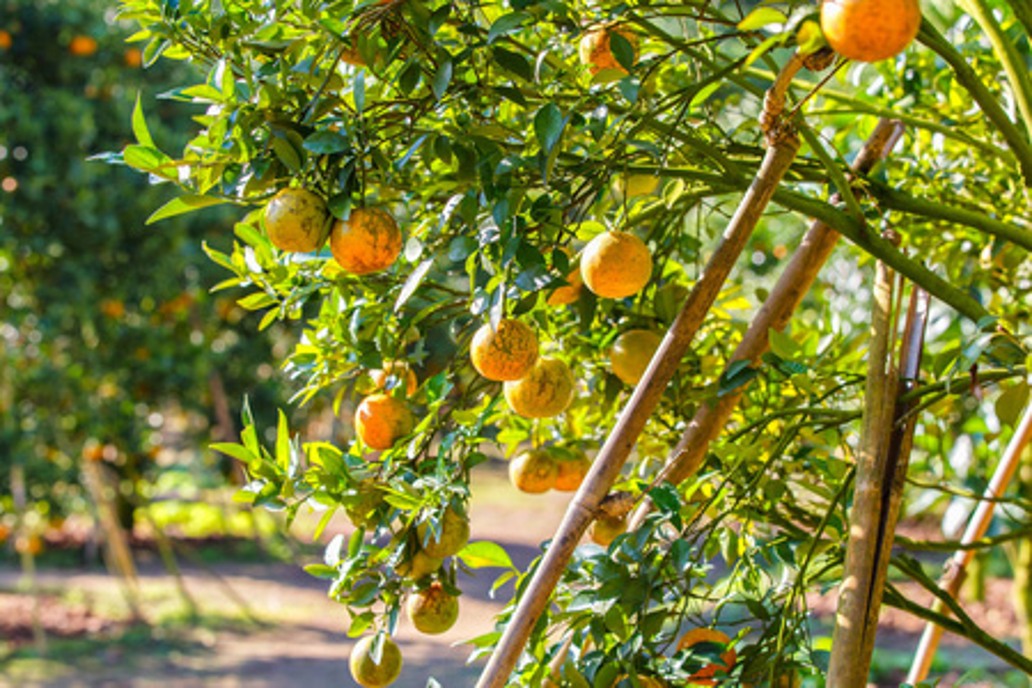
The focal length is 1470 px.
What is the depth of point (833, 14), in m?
1.125
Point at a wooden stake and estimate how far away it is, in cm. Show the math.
Position in the image: (771, 322)
Edges: (634, 528), (895, 120)
Apparent size = √((895 - 634)² + (528 - 120)²) = 484 px
Physical size ≈ 55.0 cm
Distance = focal length · physical size / apparent size = 1470 · 55.0 / 484 = 167.0 cm
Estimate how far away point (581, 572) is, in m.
1.490
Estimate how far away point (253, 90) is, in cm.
133.7
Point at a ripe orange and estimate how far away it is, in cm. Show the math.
Position in the image: (365, 241)
Edges: (333, 251), (400, 232)
Apparent size = √((400 - 333)² + (251 - 232)²) = 70 px
Physical size ≈ 6.5 cm
Distance = focal length · physical size / apparent size = 1470 · 6.5 / 70 = 136.5 cm
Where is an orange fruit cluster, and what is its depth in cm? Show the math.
Position in the image: (549, 471)
Edges: (510, 473), (590, 466)
Apparent size = √((590 - 510)² + (473 - 466)²) = 80 px
Physical size ≈ 9.7 cm
Distance = focal length · physical size / apparent size = 1470 · 9.7 / 80 = 178.2 cm
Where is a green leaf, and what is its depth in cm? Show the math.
Position in the image: (184, 207)
Edges: (147, 219), (225, 200)
Apparent size = √((225 - 147)² + (219 - 200)²) = 80 px
Physical size ≈ 7.5 cm
Distance = focal length · physical size / apparent size = 1470 · 7.5 / 80 = 137.8 cm
